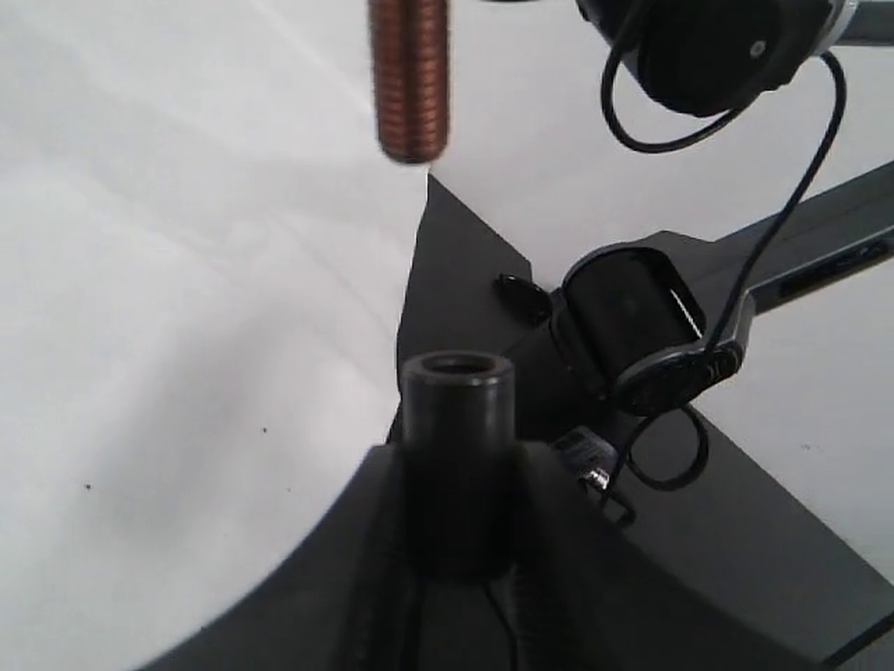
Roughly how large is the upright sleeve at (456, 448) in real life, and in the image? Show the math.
Physical span ≈ 3.6 cm
Edge pixels: (456, 351), (456, 583)
Span in the image = 583 - 351 = 232 px
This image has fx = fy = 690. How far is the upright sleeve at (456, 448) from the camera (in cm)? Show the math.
Distance from the camera = focal length · physical span / span in the image = 690 · 3.6 / 232 = 10.7 cm
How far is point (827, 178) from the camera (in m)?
0.66
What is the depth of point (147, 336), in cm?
32.3
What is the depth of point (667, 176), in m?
0.70
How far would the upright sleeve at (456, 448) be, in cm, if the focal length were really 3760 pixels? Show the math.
Distance from the camera = focal length · physical span / span in the image = 3760 · 3.6 / 232 = 58.3 cm
